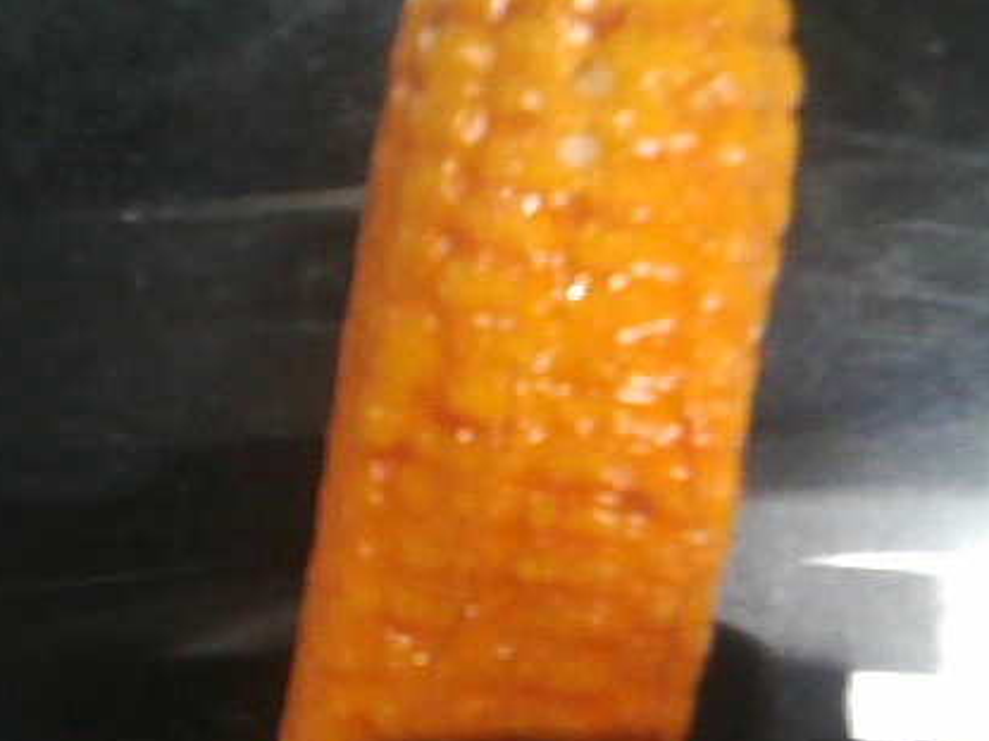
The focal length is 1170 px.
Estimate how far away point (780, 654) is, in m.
0.136
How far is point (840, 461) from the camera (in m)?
0.131
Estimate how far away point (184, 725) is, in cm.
13.8
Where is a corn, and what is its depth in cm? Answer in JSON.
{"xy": [587, 148], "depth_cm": 9.0}
